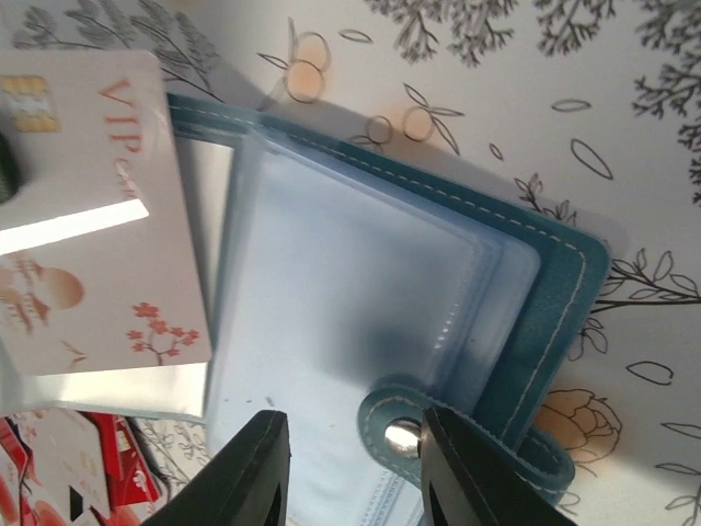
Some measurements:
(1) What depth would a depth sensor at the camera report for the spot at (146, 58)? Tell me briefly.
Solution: About 9.6 cm.
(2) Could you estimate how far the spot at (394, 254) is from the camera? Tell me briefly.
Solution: Estimated at 9.4 cm.
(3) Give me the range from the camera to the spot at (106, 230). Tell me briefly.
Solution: I'd say 11.0 cm.
